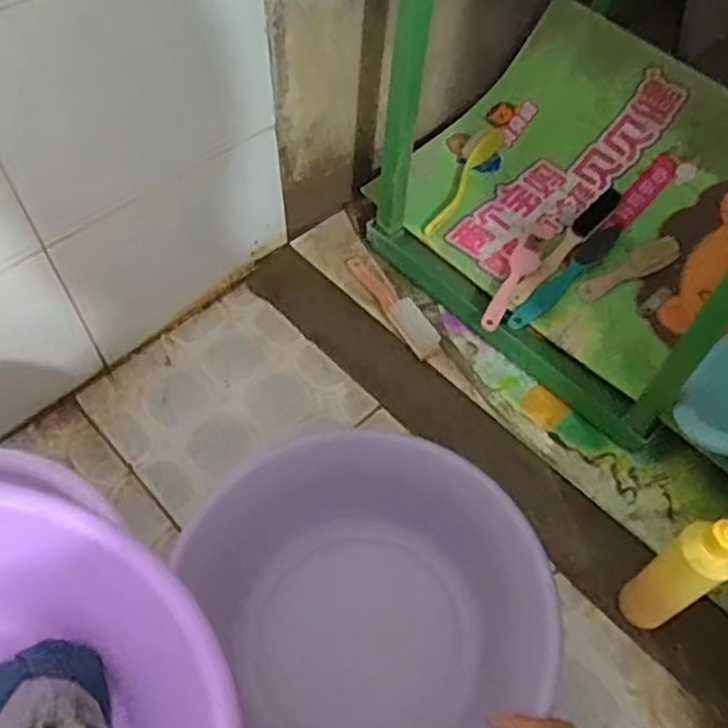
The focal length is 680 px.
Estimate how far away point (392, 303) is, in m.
0.97
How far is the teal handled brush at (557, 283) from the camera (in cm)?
96.6
